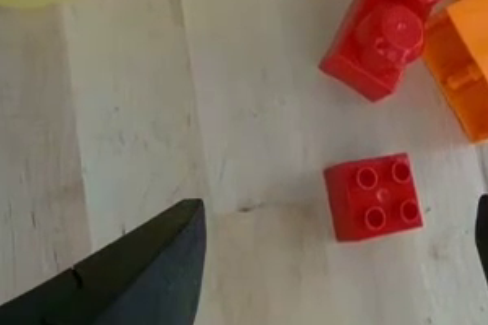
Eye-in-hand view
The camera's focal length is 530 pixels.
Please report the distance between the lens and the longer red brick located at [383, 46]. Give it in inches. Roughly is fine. About 8 in
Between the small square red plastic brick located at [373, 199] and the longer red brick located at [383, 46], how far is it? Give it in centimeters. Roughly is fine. About 6 cm
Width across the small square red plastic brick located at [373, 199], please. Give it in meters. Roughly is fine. About 0.04 m
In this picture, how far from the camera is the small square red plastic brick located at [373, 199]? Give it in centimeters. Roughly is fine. About 21 cm
